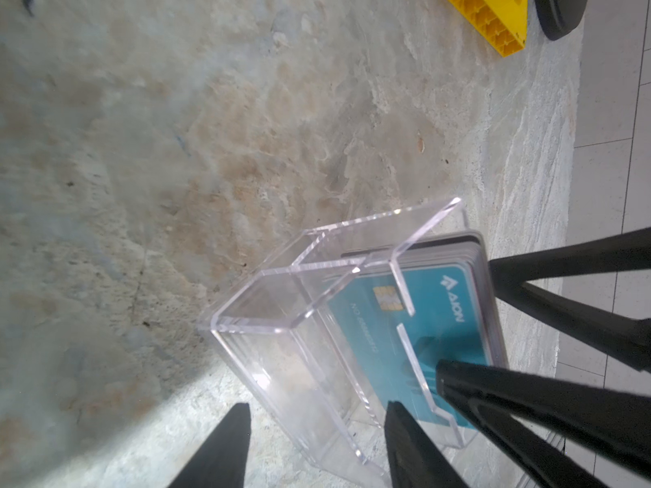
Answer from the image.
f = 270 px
the surface at (372, 77) range from camera = 0.148 m
measured depth of the surface at (321, 208) = 0.133 m
distance from camera to the surface at (227, 399) = 0.109 m
distance to the surface at (398, 158) minus distance to the surface at (104, 151) = 0.082 m
the surface at (300, 202) camera depth = 0.126 m
